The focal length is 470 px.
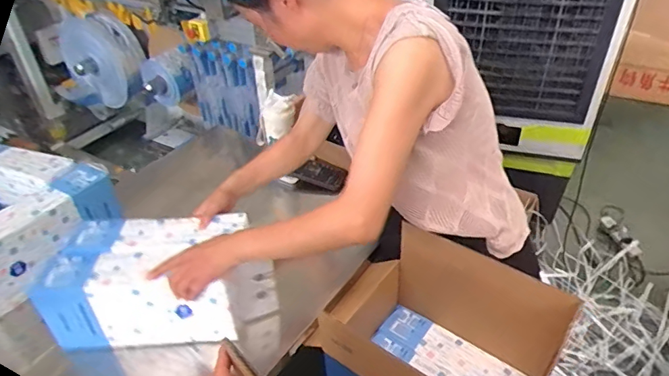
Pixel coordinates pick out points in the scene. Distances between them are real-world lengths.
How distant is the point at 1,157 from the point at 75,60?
1231 mm

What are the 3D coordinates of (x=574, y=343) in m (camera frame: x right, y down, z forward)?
(0.879, 0.567, 1.731)

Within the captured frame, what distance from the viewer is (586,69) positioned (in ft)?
5.350

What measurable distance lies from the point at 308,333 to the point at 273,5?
591mm

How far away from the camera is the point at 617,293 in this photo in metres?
1.906

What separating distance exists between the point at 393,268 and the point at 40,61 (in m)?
2.101

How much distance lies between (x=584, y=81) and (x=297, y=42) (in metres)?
1.243

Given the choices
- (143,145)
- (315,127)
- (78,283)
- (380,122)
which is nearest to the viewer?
(380,122)

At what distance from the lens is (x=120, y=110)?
93.76 inches

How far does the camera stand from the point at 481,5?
161.5cm

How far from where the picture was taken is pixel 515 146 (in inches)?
74.06

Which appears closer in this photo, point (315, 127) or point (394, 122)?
point (394, 122)

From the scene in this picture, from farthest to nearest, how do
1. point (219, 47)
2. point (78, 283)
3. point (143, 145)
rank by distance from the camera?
point (143, 145) > point (219, 47) > point (78, 283)

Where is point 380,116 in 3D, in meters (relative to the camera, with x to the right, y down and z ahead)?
(0.068, -0.106, 0.700)

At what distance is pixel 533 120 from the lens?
1.785 meters

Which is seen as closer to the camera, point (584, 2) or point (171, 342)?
point (171, 342)

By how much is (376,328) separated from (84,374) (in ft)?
1.938

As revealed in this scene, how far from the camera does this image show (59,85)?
231.5 cm

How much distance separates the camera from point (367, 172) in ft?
2.333

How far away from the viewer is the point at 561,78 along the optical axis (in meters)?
1.672

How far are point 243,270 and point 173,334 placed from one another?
171 millimetres

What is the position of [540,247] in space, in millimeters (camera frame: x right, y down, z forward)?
(890, 259, 2047)

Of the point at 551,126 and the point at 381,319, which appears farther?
the point at 551,126
